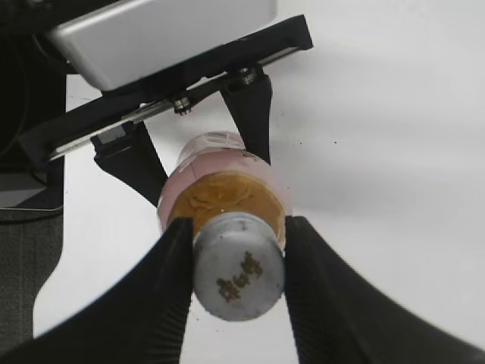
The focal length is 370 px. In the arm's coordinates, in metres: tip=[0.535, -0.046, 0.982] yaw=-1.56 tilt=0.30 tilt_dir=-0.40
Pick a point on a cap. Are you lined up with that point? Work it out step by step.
Cap: pixel (238, 257)
Where the gripper would land: (240, 246)
Error right in the picture ≈ -0.003 m
Error up in the picture ≈ 0.003 m
Picture right, in the arm's axes = (cos(yaw), sin(yaw)) = (cos(-1.56), sin(-1.56)) = (0.011, -1.000)
Picture up, in the arm's axes = (-sin(yaw), cos(yaw)) = (1.000, 0.011)
Move = error right * picture right + error up * picture up = -0.003 * (0.011, -1.000) + 0.003 * (1.000, 0.011) = (0.003, 0.003) m
Goal = tip + move = (0.535, -0.046) + (0.003, 0.003) = (0.538, -0.043) m
Distance to move = sqrt(0.003^2 + 0.003^2) = 0.004 m
Lined up (within 0.02 m)? 0.004 < 0.02, so yes
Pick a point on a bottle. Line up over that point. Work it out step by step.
Bottle: pixel (221, 186)
Where the gripper would land: (240, 246)
Error right in the picture ≈ -0.004 m
Error up in the picture ≈ 0.016 m
Picture right, in the arm's axes = (cos(yaw), sin(yaw)) = (cos(-1.56), sin(-1.56)) = (0.011, -1.000)
Picture up, in the arm's axes = (-sin(yaw), cos(yaw)) = (1.000, 0.011)
Move = error right * picture right + error up * picture up = -0.004 * (0.011, -1.000) + 0.016 * (1.000, 0.011) = (0.016, 0.004) m
Goal = tip + move = (0.535, -0.046) + (0.016, 0.004) = (0.551, -0.042) m
Distance to move = sqrt(0.016^2 + 0.004^2) = 0.016 m
Lined up already (within 0.02 m)? 0.016 < 0.02, so yes
